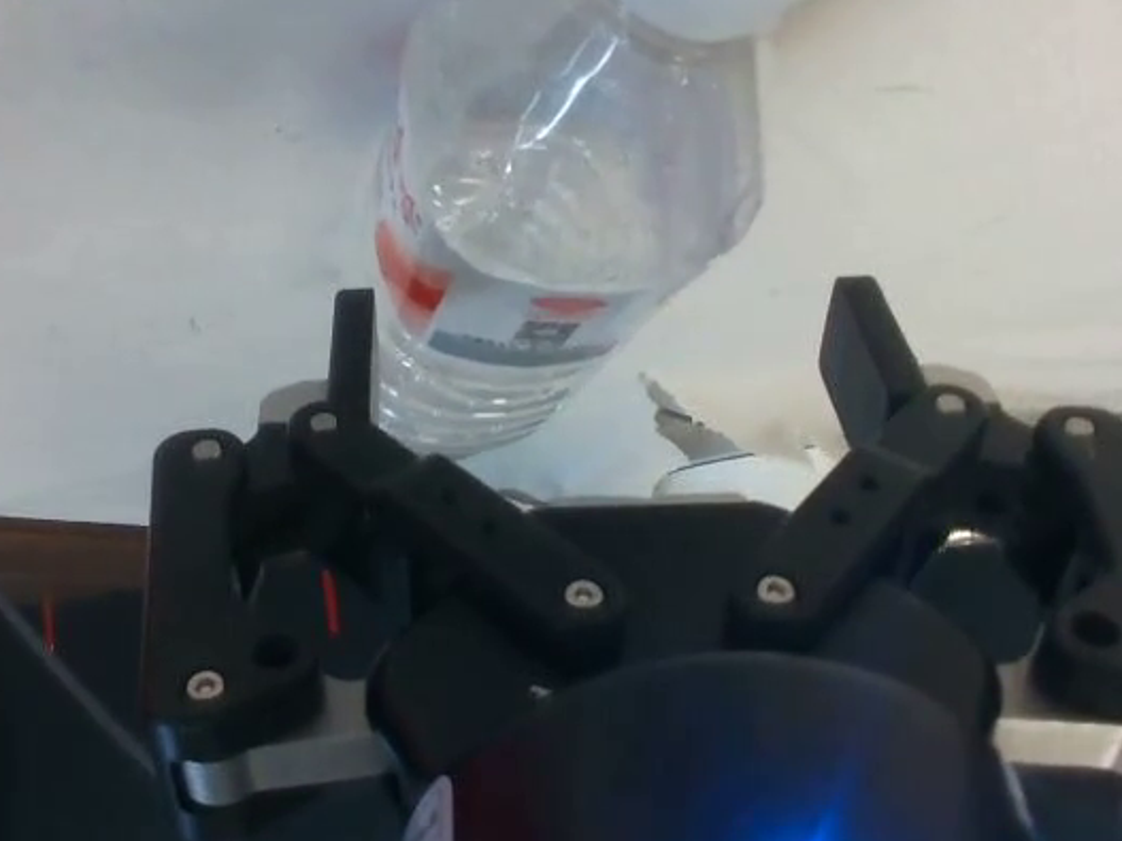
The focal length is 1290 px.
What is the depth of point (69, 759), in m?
1.467
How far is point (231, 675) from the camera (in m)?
0.139
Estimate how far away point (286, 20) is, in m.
0.247
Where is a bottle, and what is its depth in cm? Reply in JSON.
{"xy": [565, 175], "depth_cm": 21.1}
